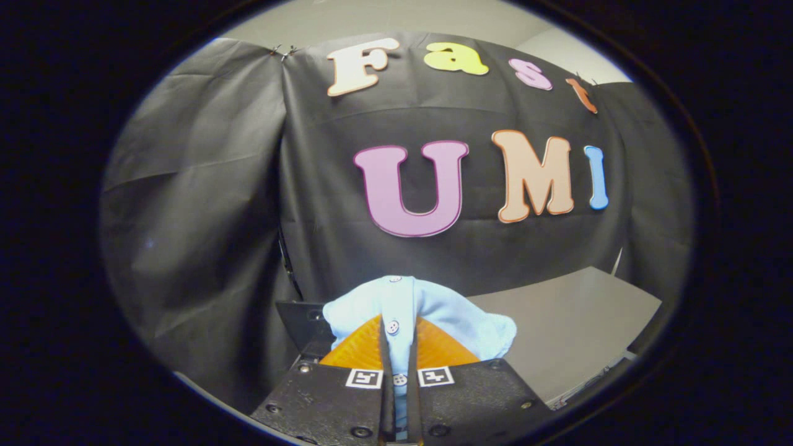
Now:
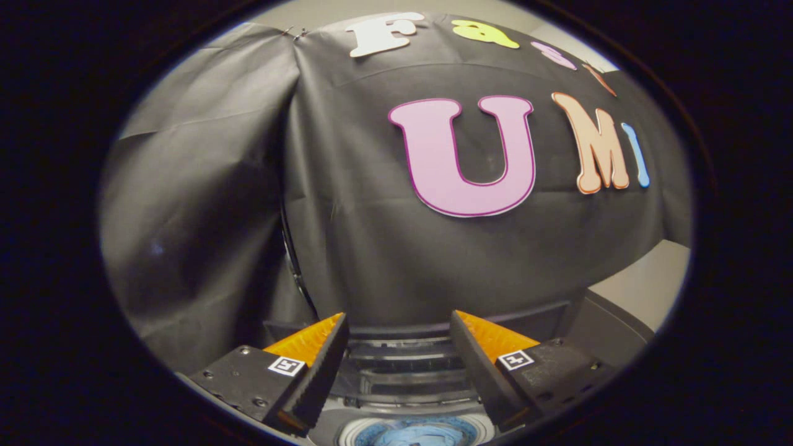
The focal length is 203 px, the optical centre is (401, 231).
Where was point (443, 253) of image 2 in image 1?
[390, 260]
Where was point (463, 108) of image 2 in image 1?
[408, 154]
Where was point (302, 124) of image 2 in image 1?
[291, 162]
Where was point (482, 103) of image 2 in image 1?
[424, 149]
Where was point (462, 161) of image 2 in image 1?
[405, 197]
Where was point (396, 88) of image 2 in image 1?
[360, 133]
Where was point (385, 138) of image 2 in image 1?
[352, 175]
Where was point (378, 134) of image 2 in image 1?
[347, 170]
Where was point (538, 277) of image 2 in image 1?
[465, 282]
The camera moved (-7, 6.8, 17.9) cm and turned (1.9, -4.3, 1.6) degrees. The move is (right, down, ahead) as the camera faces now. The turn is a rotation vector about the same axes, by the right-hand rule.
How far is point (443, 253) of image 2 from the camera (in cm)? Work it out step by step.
Match in image 1: (390, 260)
Lens distortion: small
With the camera's turn undone = (390, 260) rotated by (-1.9, 4.3, -1.6) degrees = (406, 267)
Shift in x = 406 − 443 = -37 px
Pixels from centre = 406 − 401 = 5 px
Depth = (focal length × move right − pixels from centre × move ahead) ÷ shift = (203 × (-7) − 5 × 17.9) ÷ (-37) = (-1421 − 89.5) ÷ (-37) = -1510.5 ÷ (-37) = 40.8 cm
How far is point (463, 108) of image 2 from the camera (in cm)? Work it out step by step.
Match in image 1: (408, 154)
Lens distortion: too large to triangulate
Depth ≈ 32.9 cm
